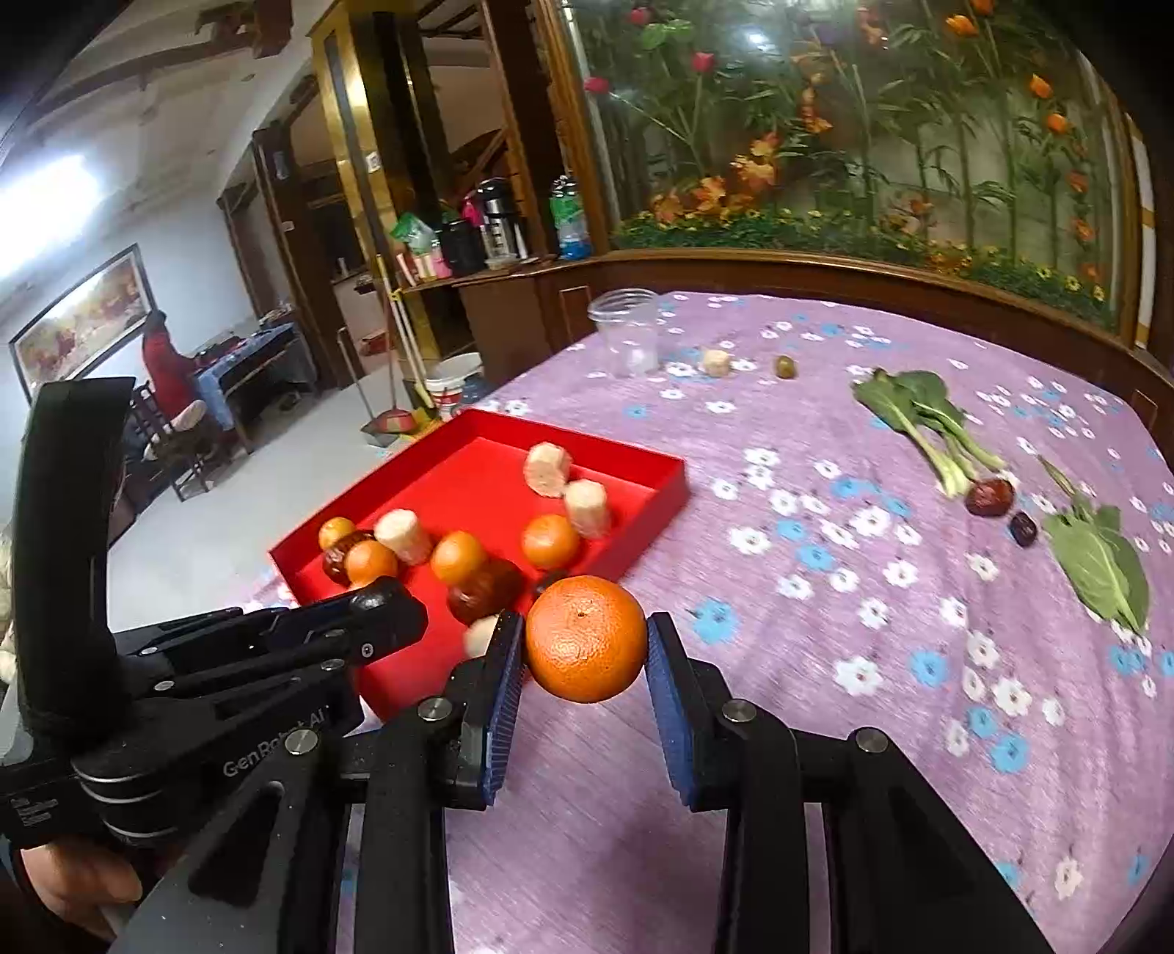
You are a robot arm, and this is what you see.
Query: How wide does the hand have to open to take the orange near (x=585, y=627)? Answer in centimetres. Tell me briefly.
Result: Looks like 3.1 cm.
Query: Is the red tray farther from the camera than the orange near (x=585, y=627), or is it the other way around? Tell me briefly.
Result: The red tray is farther.
